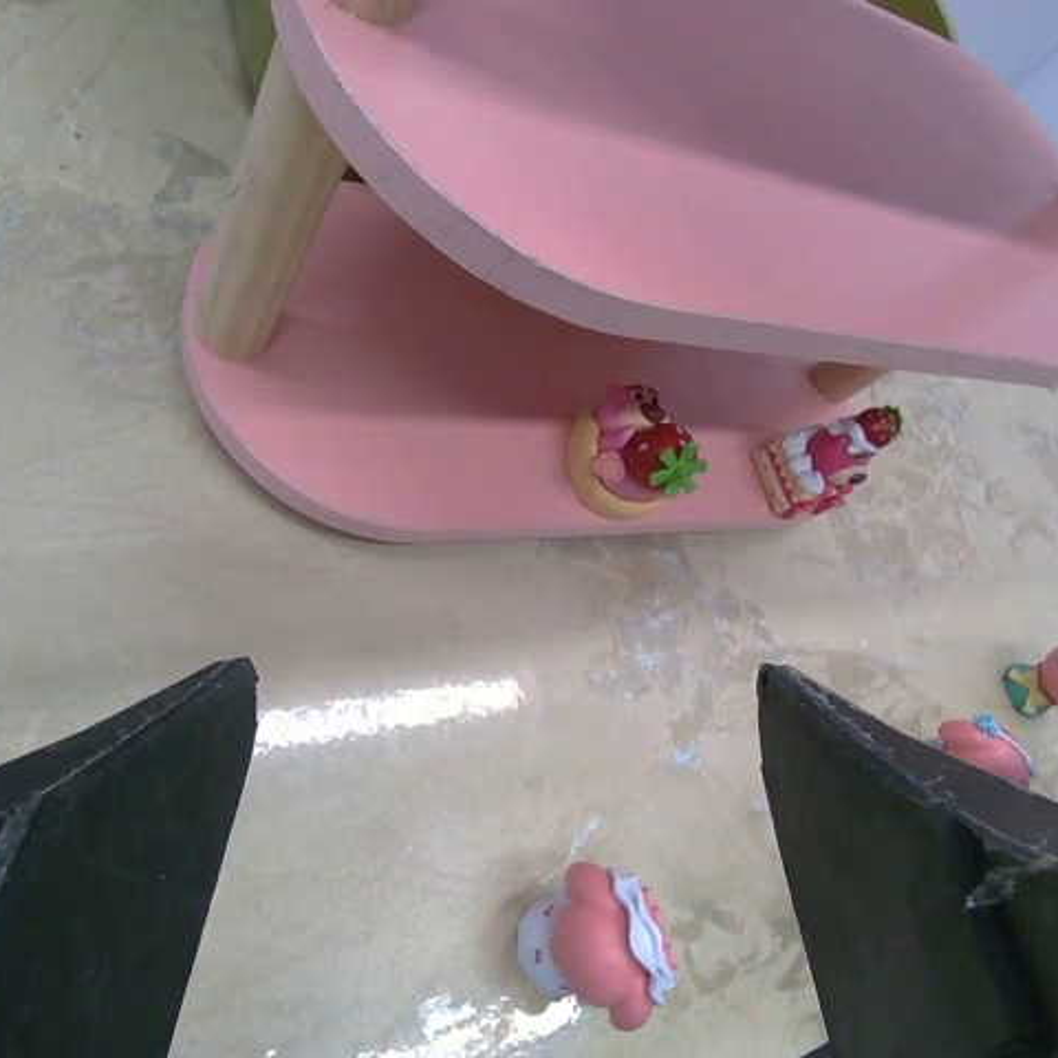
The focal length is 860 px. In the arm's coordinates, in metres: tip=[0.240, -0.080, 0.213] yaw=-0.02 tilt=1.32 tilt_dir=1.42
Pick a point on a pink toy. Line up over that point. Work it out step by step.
Pink toy: pixel (591, 942)
Spot straight below the gripper: (255, 819)
Offset right in the image ≈ 0.113 m
Offset up in the image ≈ -0.040 m
Image right, in the arm's axes = (cos(yaw), sin(yaw)) = (cos(-0.02), sin(-0.02)) = (1.000, -0.020)
Image up, in the arm's axes = (-sin(yaw), cos(yaw)) = (0.020, 1.000)
Move = offset right * image right + offset up * image up = 0.113 * (1.000, -0.020) + (-0.040) * (0.020, 1.000) = (0.112, -0.042) m
Target = tip + move = (0.240, -0.080) + (0.112, -0.042) = (0.352, -0.122) m
Length of the move = sqrt(0.112^2 + (-0.042)^2) = 0.120 m
Already lined up (within 0.02 m)? 0.120 >= 0.02, so no
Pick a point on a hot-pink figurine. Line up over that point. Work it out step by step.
Hot-pink figurine: pixel (979, 739)
Spot straight below the gripper: (255, 819)
Offset right in the image ≈ 0.357 m
Offset up in the image ≈ 0.058 m
Image right, in the arm's axes = (cos(yaw), sin(yaw)) = (cos(-0.02), sin(-0.02)) = (1.000, -0.020)
Image up, in the arm's axes = (-sin(yaw), cos(yaw)) = (0.020, 1.000)
Move = offset right * image right + offset up * image up = 0.357 * (1.000, -0.020) + 0.058 * (0.020, 1.000) = (0.358, 0.051) m
Target = tip + move = (0.240, -0.080) + (0.358, 0.051) = (0.598, -0.029) m
Length of the move = sqrt(0.358^2 + 0.051^2) = 0.362 m
Already lined up (within 0.02 m)? 0.362 >= 0.02, so no
